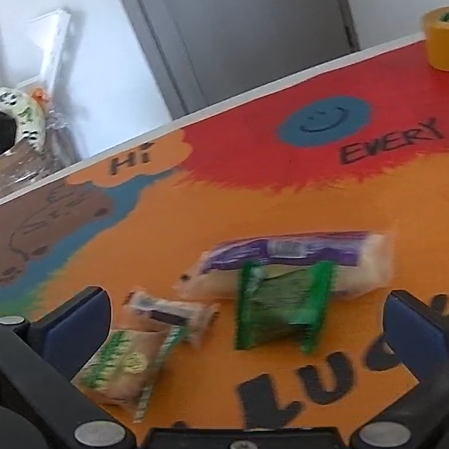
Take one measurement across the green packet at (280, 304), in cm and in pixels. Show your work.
True span ≈ 5.1 cm
Edge pixels: (237, 303), (326, 307)
Span in the image = √((326 − 237)² + (307 − 303)²) = 89 px
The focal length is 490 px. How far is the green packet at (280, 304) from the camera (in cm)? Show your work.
Distance from the camera = focal length × true span / span in the image = 490 × 5.1 / 89 = 28.1 cm
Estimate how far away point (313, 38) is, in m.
2.001
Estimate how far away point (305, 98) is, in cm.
52.3
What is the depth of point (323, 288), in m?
0.259
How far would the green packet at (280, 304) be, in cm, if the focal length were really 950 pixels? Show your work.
Distance from the camera = focal length × true span / span in the image = 950 × 5.1 / 89 = 54.4 cm
